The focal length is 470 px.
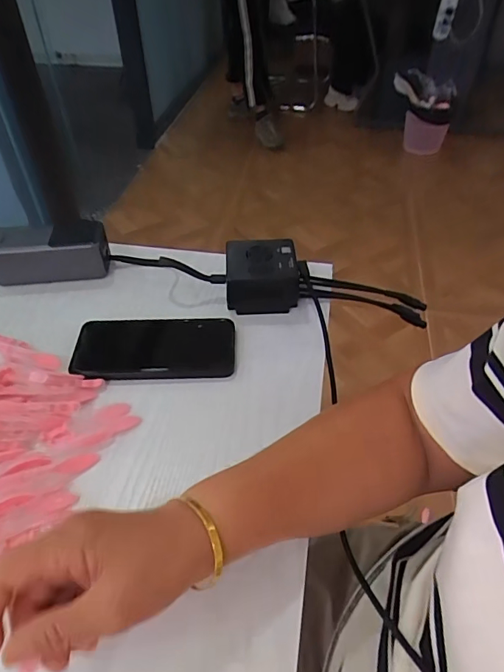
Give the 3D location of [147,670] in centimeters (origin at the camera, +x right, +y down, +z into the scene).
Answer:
(-6.4, 20.4, 28.5)

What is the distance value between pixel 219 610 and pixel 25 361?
288 mm

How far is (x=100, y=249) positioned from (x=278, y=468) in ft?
1.171

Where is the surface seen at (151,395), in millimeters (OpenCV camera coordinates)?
(-94, 56, 439)

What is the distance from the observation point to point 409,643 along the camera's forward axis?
304 millimetres

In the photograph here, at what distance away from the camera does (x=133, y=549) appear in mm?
255

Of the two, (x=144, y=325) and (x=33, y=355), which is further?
(x=144, y=325)

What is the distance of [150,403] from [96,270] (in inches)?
8.23

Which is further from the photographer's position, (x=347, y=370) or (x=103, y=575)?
(x=347, y=370)

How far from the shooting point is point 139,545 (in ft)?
0.848

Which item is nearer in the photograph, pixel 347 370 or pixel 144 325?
pixel 144 325

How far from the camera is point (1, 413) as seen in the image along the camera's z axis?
15.59 inches

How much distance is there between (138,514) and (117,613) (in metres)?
0.054

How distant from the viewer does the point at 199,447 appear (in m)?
0.401

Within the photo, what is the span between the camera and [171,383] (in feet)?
1.469

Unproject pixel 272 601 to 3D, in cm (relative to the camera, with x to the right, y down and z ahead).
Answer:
(1.4, 17.6, 31.2)

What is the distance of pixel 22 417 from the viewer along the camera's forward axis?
40.0cm

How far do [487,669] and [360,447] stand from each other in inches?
5.48

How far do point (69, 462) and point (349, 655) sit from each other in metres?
0.267

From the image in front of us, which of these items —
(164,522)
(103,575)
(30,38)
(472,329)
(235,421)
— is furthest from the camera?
(472,329)

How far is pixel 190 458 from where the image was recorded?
0.393 meters

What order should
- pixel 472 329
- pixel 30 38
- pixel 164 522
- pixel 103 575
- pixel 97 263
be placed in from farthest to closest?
1. pixel 472 329
2. pixel 30 38
3. pixel 97 263
4. pixel 164 522
5. pixel 103 575

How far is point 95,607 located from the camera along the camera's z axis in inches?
9.28
